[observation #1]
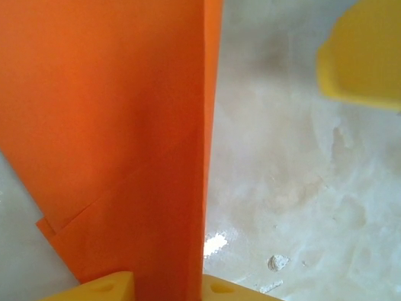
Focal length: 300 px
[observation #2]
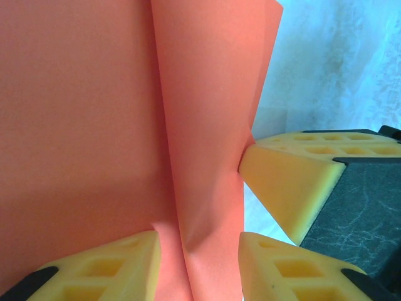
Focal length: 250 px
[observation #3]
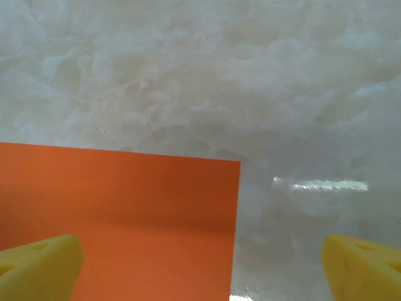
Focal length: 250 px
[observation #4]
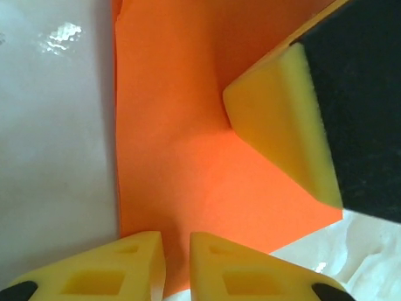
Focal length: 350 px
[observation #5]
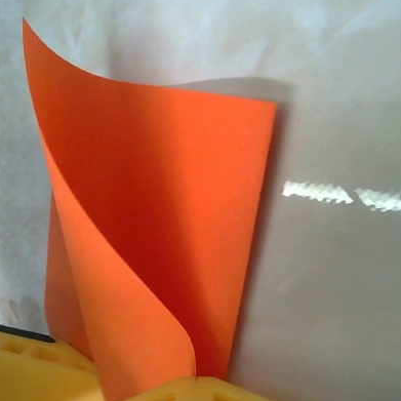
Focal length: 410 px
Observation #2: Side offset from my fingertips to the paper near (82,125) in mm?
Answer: left: 31 mm
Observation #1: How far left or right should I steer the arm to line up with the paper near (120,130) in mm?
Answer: left: 13 mm
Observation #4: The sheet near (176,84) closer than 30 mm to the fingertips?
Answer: no
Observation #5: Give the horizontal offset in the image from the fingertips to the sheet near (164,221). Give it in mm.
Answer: left: 8 mm
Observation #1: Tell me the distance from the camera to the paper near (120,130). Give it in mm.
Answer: 91 mm
